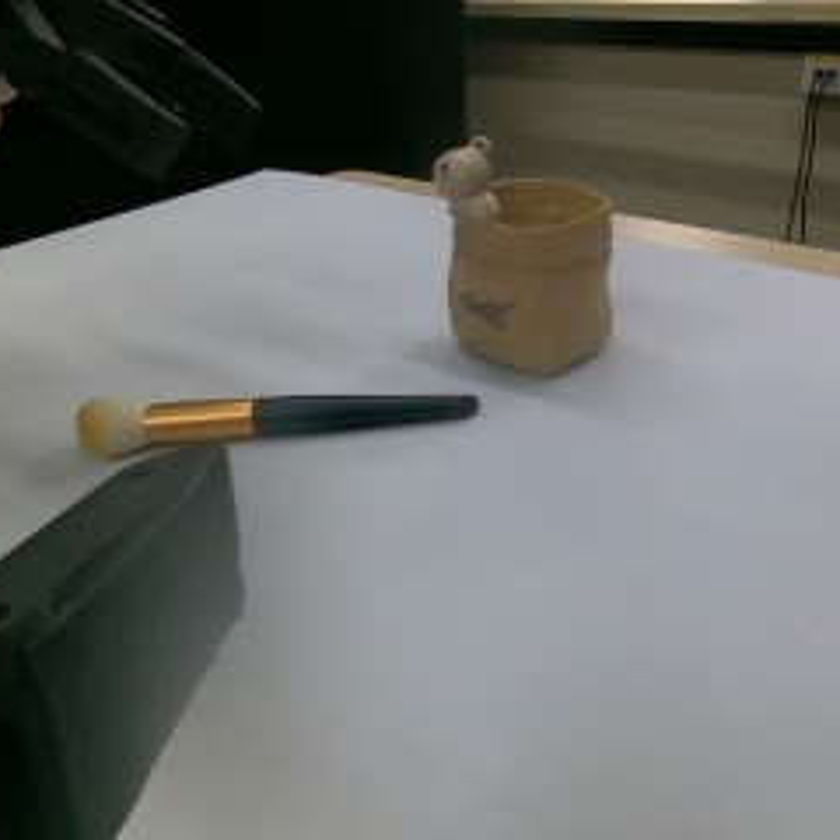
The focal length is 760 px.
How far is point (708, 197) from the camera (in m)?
1.616
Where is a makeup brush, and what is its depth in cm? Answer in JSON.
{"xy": [117, 425], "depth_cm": 31.8}
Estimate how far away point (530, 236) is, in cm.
33.3
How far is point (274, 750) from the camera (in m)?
0.205
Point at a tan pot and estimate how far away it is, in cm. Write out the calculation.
Pixel: (530, 253)
Edge pixels: (453, 276), (607, 276)
Size in the image = 607 − 453 = 154 px
Actual size ≈ 7.4 cm
Distance from the camera = focal length × actual size / size in the image = 760 × 7.4 / 154 = 36.5 cm
